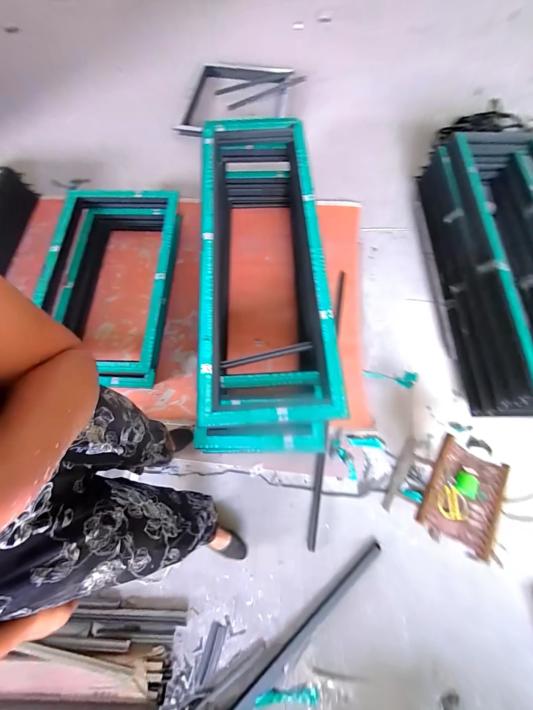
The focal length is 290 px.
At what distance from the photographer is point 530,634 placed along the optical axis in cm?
105.1

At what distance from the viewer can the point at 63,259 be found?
1581 millimetres

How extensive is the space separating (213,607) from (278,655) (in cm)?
27.8

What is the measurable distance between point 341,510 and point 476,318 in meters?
1.015

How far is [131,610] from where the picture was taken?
1068mm

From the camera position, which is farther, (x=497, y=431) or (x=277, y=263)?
(x=277, y=263)

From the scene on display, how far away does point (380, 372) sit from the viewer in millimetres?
1383

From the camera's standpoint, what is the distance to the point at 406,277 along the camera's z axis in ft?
4.933

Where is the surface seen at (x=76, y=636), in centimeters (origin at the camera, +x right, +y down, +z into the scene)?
(-67.4, 100.1, 101.7)

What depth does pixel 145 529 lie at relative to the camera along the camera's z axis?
22.77 inches

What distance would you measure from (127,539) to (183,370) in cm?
88.2

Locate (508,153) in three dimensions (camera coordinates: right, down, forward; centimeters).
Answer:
(123.3, -103.0, 146.0)

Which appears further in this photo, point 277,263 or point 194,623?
point 277,263

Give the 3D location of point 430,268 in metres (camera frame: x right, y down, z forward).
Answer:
(0.843, -0.443, 1.467)

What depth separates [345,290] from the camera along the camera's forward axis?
1519mm

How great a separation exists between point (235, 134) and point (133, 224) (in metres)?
0.700

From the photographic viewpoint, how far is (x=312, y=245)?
1.136 m

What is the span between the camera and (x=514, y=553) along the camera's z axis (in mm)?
1123

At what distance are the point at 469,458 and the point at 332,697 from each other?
1.000 m

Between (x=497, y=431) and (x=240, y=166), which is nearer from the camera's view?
(x=497, y=431)

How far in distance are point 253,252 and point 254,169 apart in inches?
17.70
